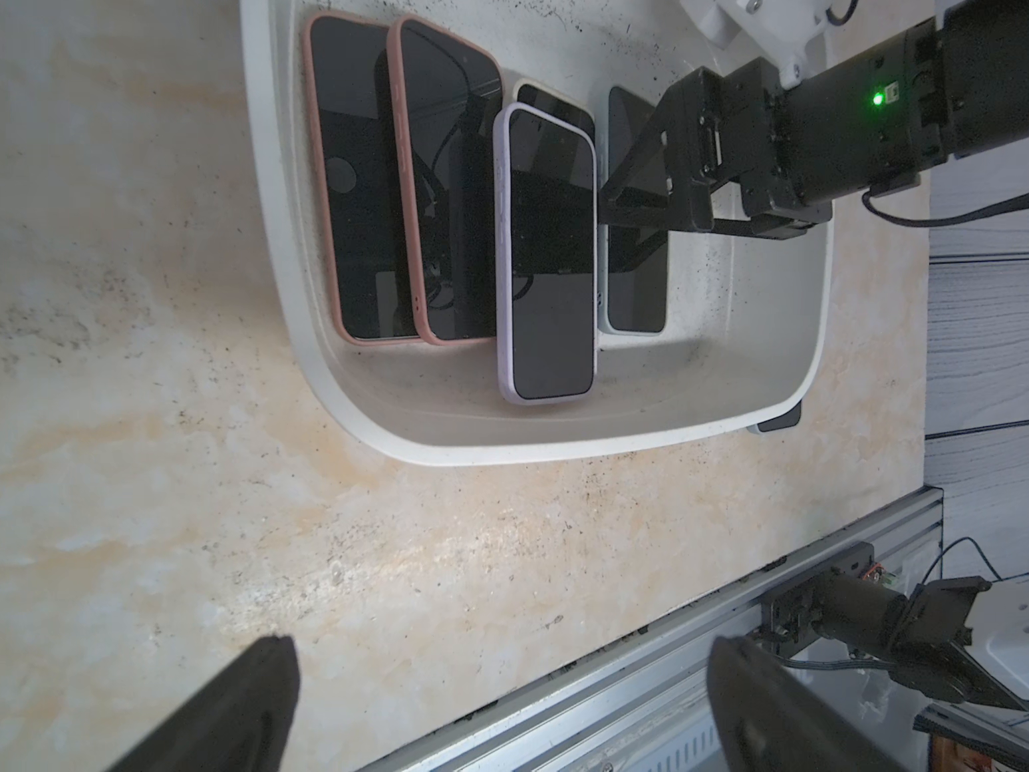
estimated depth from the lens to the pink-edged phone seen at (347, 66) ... 20 cm
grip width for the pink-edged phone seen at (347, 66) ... 4 cm
